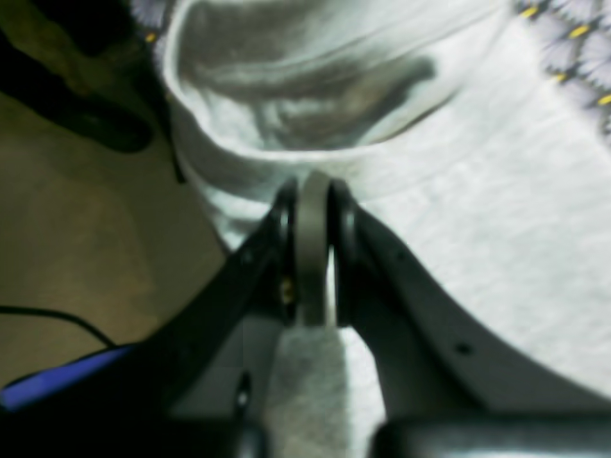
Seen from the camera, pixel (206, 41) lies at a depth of 18.1 centimetres.
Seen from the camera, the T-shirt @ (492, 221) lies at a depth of 17.6 centimetres.
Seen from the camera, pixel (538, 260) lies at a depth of 17.1 centimetres.
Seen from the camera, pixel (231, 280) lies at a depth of 7.6 centimetres.
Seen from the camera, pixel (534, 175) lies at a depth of 17.2 centimetres.
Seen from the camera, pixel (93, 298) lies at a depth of 97.3 centimetres.
